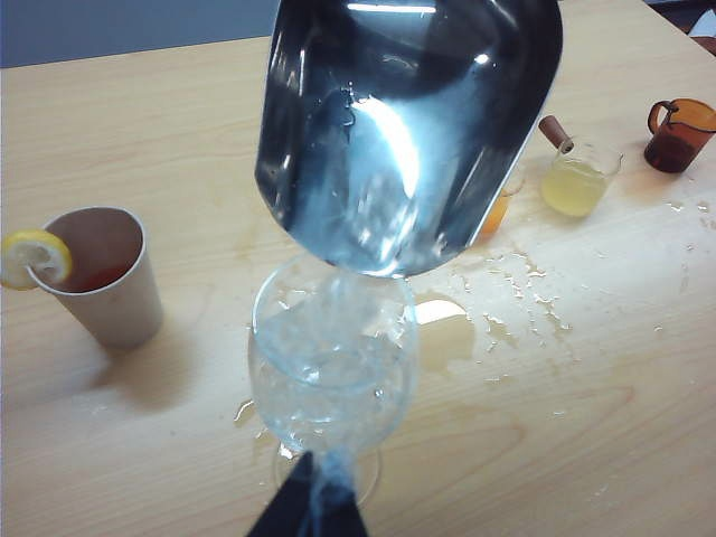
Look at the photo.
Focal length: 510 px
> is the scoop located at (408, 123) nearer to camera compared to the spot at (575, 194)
Yes
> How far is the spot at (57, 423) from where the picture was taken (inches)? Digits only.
14.1
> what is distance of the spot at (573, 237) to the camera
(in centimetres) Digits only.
50.6
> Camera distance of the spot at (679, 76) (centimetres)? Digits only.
70.3
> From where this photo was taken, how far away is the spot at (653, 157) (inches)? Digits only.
22.8
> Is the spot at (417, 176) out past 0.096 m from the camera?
Yes
